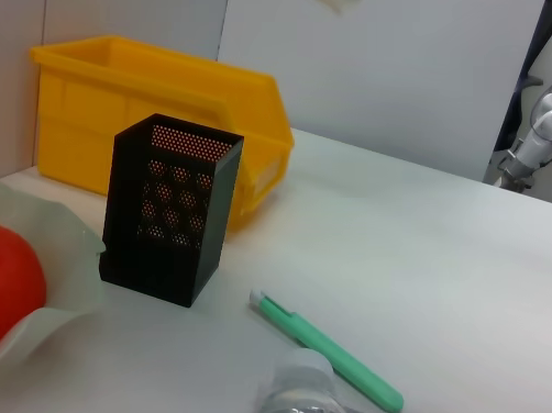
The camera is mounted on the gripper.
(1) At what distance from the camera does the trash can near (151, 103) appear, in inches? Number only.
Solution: 22.0
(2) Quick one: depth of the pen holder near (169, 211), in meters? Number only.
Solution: 0.447
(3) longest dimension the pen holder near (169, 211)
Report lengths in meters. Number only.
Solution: 0.130
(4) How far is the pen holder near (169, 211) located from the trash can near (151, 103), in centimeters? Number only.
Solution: 14.3
